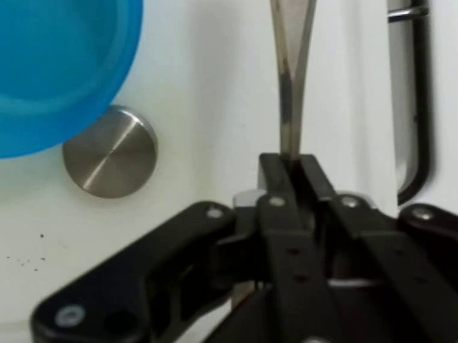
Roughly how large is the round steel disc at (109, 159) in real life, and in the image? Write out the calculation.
True span ≈ 4.5 cm
Edge pixels: (77, 185), (151, 126)
Apparent span = √((151 − 77)² + (185 − 126)²) = 95 px
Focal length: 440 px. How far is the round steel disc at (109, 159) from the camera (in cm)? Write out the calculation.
Distance = focal length × true span ÷ apparent span = 440 × 4.5 ÷ 95 = 20.8 cm
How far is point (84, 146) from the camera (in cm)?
20.9
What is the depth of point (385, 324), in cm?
8.5
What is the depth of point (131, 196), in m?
0.227
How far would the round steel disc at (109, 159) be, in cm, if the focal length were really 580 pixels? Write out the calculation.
Distance = focal length × true span ÷ apparent span = 580 × 4.5 ÷ 95 = 27.5 cm
